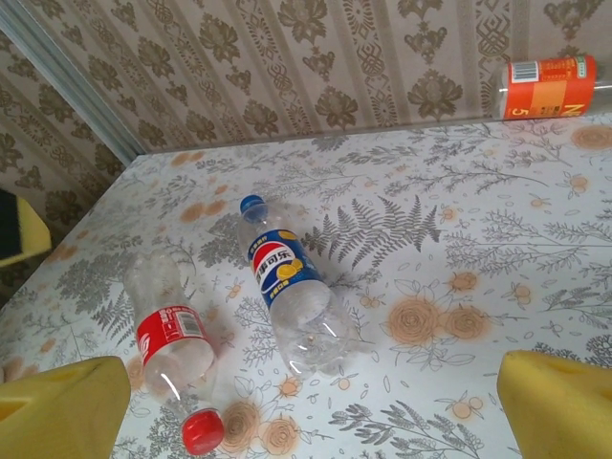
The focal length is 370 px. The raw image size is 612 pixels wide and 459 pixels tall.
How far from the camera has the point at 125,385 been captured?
3.69 inches

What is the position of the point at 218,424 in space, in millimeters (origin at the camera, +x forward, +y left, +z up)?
(283, 69, -149)

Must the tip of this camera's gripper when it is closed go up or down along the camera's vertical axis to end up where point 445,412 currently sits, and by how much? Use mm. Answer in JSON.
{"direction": "down", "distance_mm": 94}

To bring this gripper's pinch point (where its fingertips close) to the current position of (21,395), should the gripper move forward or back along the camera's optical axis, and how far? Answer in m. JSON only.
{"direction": "back", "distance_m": 0.022}

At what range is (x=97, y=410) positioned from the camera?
0.267 feet

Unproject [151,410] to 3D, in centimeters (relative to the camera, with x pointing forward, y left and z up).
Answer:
(35.3, 15.0, -17.3)

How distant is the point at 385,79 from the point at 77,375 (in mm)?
493

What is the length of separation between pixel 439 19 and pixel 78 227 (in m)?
0.654

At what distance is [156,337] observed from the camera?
327 millimetres

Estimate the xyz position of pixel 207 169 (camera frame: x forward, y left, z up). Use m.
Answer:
(0.622, 0.168, 0.099)

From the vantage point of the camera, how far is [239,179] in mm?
566

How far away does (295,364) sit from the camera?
0.285 m

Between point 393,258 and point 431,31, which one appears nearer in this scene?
point 393,258

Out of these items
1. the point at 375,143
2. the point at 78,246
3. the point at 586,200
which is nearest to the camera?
the point at 586,200

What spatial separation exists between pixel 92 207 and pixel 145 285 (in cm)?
39.6

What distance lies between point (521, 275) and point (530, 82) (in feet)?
0.671

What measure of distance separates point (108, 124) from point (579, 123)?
794 millimetres

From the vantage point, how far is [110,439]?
0.086 metres

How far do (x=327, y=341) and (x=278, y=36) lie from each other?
16.12 inches

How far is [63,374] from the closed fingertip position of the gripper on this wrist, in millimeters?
56

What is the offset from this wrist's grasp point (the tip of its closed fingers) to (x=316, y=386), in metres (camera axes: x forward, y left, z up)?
(0.216, -0.005, -0.095)

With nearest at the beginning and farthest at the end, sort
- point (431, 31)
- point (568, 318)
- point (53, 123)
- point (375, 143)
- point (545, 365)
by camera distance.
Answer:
point (545, 365)
point (568, 318)
point (431, 31)
point (375, 143)
point (53, 123)

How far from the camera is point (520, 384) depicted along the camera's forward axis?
0.085m

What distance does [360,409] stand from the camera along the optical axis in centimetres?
28.4

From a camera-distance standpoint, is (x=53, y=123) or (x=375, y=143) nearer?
(x=375, y=143)

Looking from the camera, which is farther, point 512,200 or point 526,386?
point 512,200

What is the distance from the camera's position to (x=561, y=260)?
30.2 cm
